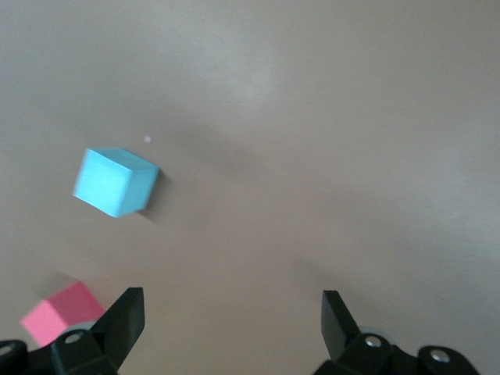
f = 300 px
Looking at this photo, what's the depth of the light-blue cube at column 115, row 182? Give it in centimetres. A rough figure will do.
Estimated at 34 cm.
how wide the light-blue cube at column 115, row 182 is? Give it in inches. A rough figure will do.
About 3 in, judging by the image.
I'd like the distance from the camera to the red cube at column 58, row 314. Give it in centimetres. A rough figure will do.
Roughly 39 cm.
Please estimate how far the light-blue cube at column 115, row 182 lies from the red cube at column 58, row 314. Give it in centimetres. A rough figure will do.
Around 21 cm.
